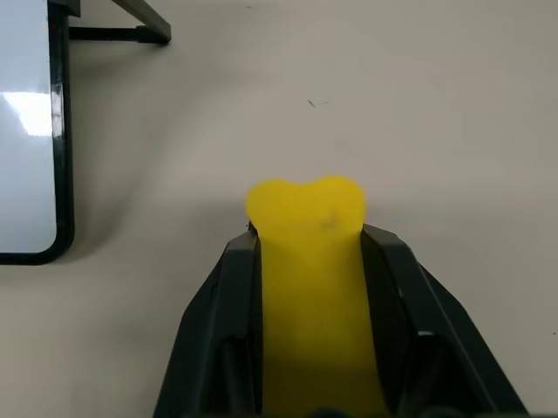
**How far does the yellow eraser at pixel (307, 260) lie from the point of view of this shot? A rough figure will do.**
About 9 cm.

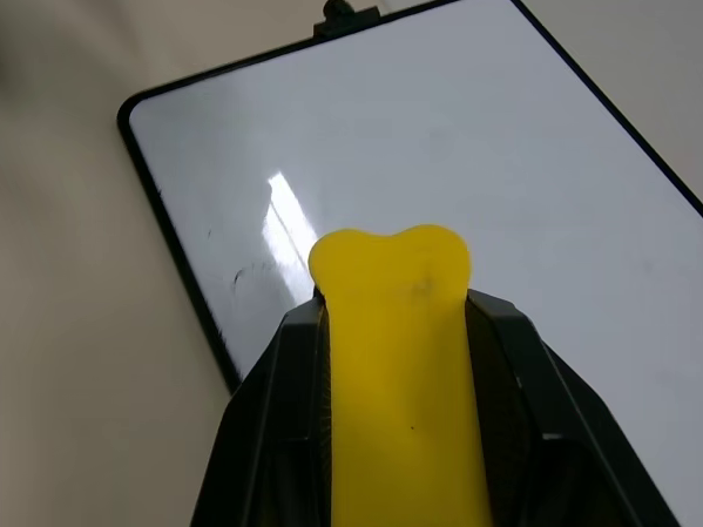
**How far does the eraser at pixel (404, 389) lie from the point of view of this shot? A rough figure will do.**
About 9 cm.

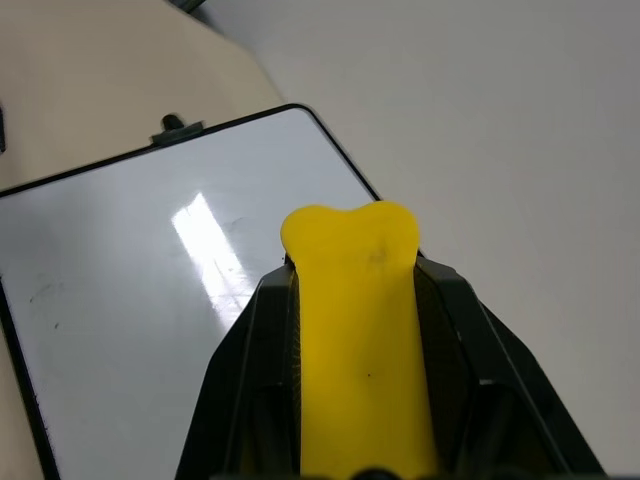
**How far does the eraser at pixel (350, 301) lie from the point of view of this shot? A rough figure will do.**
About 9 cm.

